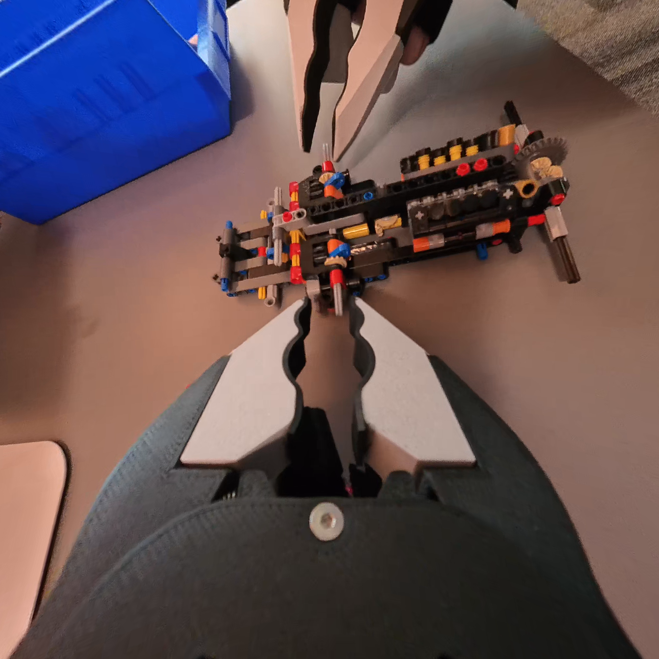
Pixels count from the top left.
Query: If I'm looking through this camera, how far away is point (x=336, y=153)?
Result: 17.7 centimetres
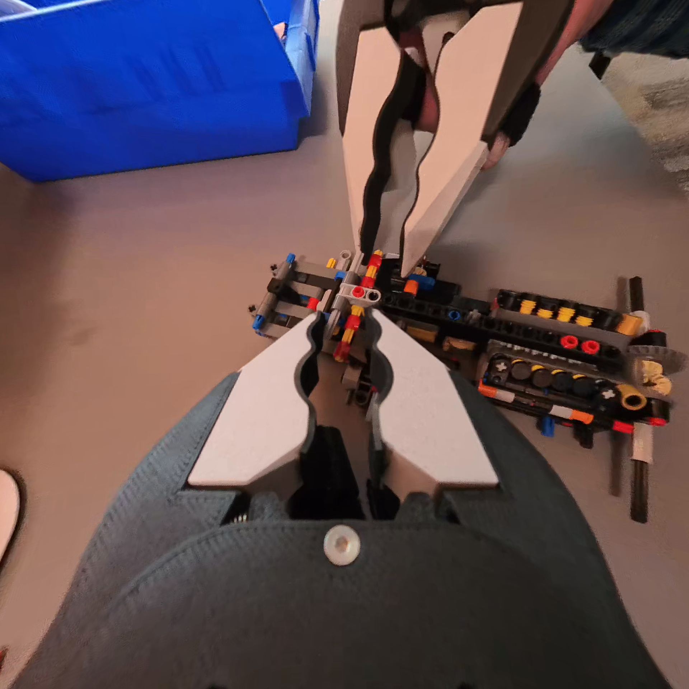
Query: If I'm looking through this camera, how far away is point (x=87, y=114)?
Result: 21.6 centimetres
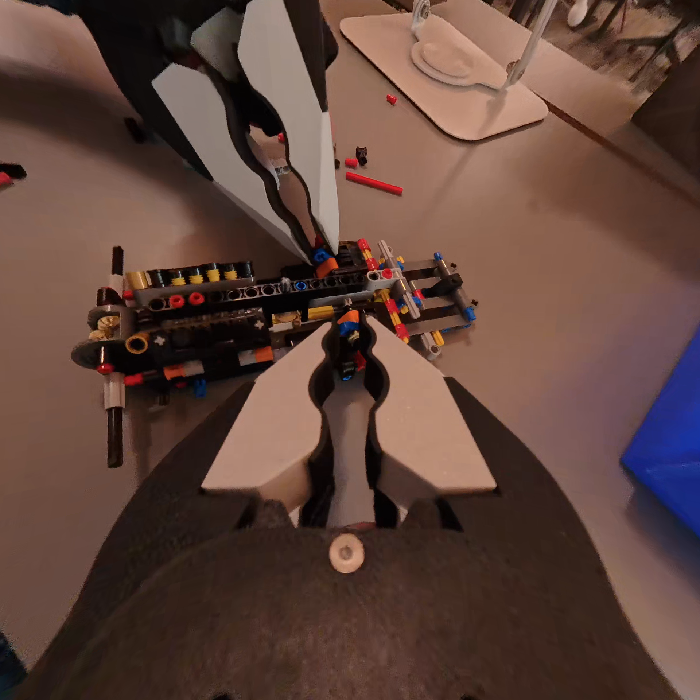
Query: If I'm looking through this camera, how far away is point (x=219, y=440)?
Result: 7.3 centimetres
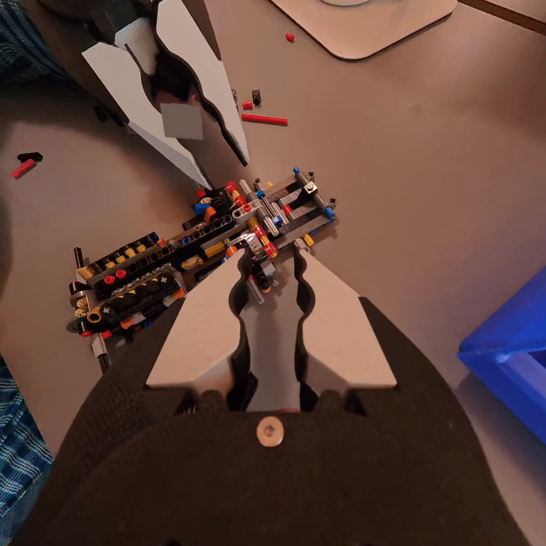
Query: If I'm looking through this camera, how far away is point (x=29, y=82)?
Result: 27.2 centimetres
